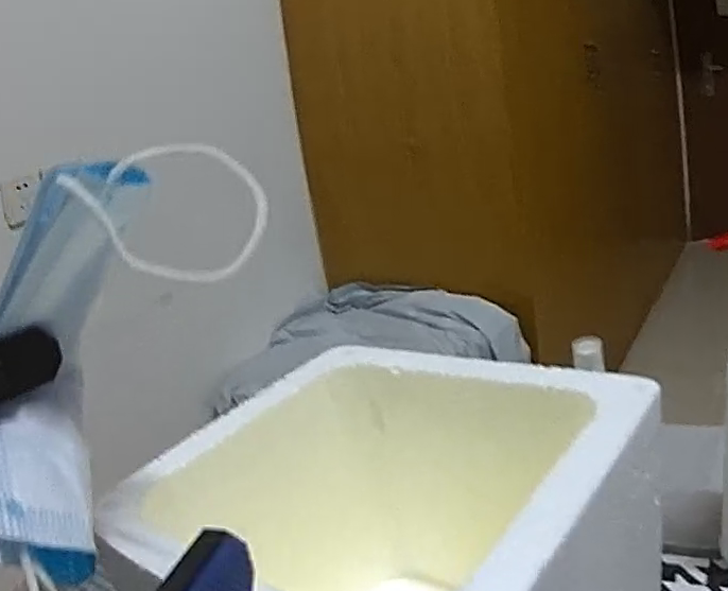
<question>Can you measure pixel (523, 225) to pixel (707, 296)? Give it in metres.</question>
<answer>1.721 m</answer>
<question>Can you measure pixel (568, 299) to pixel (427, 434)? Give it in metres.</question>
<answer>1.479 m</answer>
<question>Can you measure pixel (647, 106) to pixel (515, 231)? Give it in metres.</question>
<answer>1.633 m</answer>
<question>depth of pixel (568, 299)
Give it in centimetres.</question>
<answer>169.6 cm</answer>
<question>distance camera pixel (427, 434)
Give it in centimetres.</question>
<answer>31.2 cm</answer>
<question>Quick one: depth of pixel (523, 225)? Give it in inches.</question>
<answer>56.4 in</answer>
